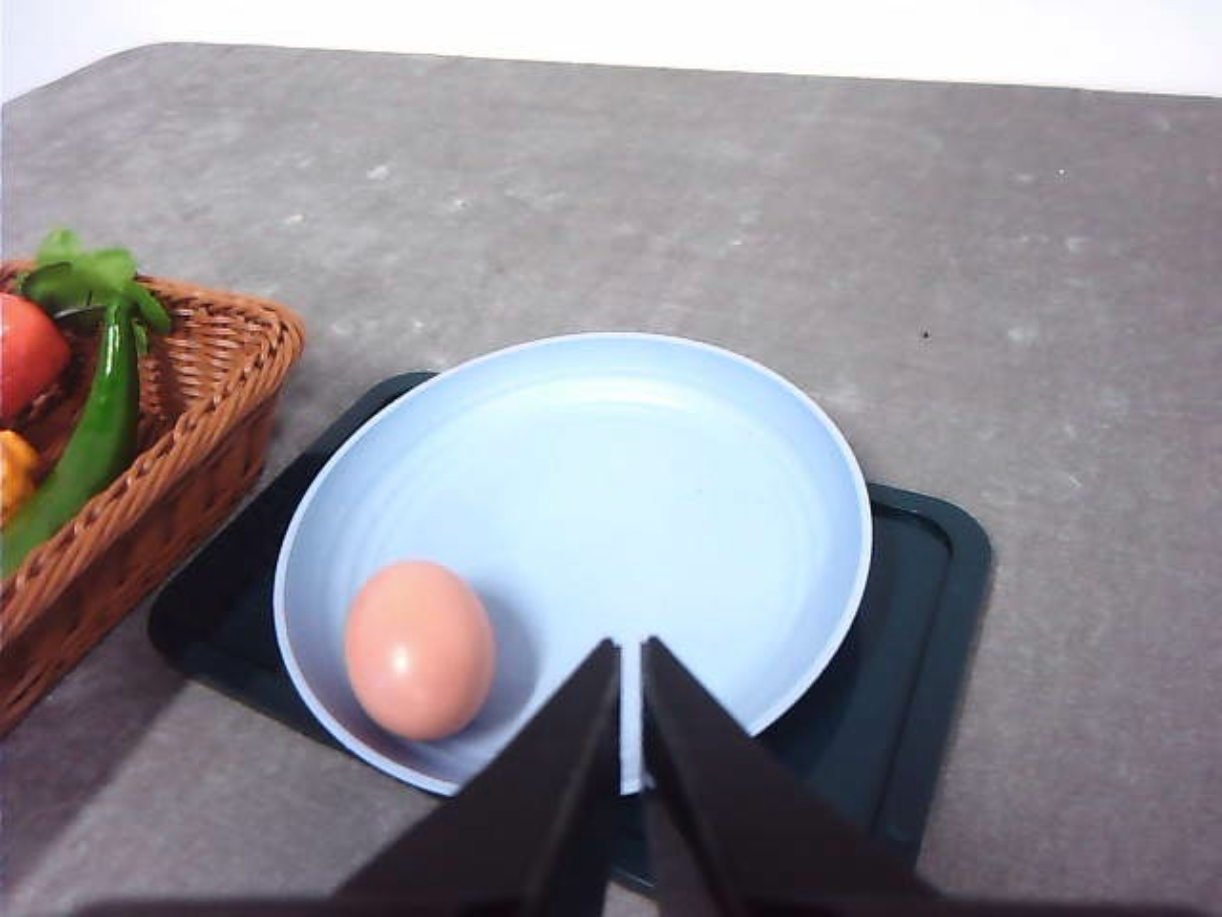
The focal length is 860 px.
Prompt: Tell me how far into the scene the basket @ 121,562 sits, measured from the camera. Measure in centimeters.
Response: Roughly 29.8 cm.

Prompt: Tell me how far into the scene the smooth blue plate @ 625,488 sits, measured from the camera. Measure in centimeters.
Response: Roughly 32.8 cm.

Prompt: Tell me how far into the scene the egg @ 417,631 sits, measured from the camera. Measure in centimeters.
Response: Roughly 24.3 cm.

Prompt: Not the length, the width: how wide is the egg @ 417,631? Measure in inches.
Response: Roughly 1.7 in.

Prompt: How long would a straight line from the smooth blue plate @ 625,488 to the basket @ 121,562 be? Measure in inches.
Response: Roughly 7.0 in.

